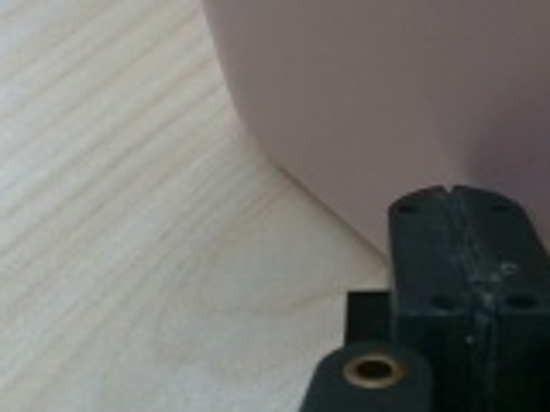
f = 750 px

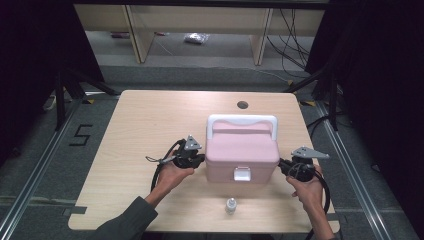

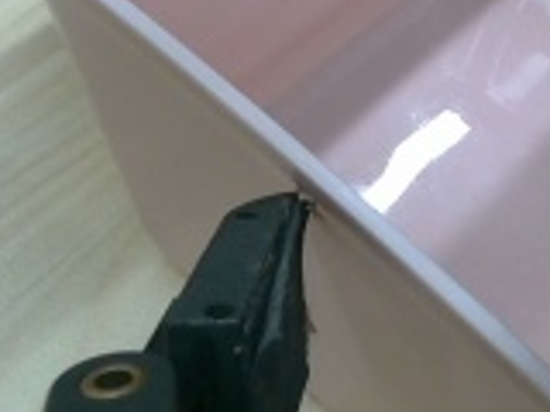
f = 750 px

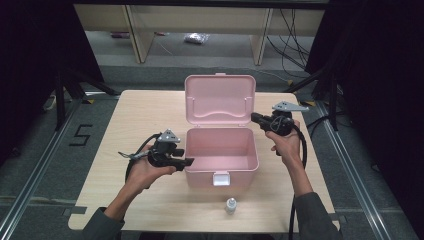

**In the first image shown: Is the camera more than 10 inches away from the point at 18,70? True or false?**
false

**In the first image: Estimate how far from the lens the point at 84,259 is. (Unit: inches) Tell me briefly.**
6.7 inches from the camera.

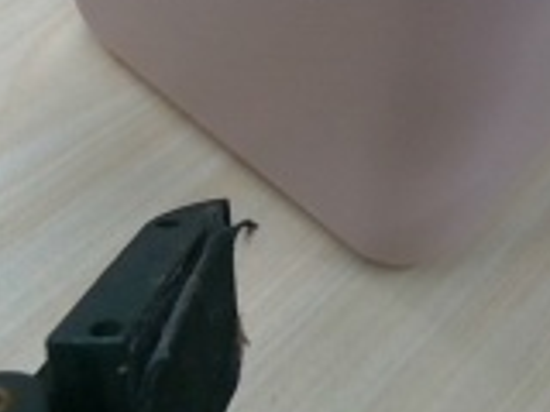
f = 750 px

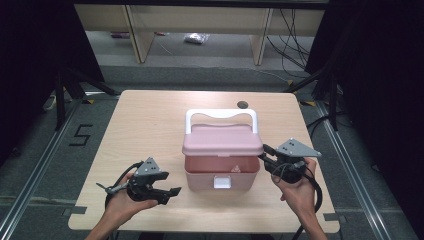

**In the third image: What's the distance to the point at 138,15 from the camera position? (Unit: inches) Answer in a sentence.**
It's roughly 4.0 inches from the lens.

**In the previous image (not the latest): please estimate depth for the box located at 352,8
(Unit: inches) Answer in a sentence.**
It's about 5.2 inches away.

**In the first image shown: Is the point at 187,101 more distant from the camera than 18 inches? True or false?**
false

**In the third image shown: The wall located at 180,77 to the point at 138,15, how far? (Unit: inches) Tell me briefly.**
Around 0.4 inches.

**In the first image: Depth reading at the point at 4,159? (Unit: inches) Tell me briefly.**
7.3 inches or so.

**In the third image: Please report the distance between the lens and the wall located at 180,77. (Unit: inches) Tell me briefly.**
Roughly 4.0 inches from the viewpoint.

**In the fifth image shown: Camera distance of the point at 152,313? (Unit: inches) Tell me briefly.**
Somewhere near 3.0 inches.

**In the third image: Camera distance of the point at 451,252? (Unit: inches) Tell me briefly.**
8.9 inches, roughly.

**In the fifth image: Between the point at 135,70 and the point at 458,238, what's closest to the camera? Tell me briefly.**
The point at 458,238, it seems.

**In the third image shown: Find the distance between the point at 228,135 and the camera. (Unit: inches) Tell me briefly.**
4.1 inches or so.

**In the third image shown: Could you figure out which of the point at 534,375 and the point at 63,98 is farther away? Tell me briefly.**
The point at 63,98.

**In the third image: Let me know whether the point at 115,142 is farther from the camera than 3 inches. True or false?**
true

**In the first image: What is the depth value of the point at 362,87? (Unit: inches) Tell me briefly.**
About 4.3 inches.

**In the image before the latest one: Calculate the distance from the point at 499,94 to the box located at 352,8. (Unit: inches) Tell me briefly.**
Roughly 1.4 inches.

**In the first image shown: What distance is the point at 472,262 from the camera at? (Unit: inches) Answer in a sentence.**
It's about 3.4 inches away.

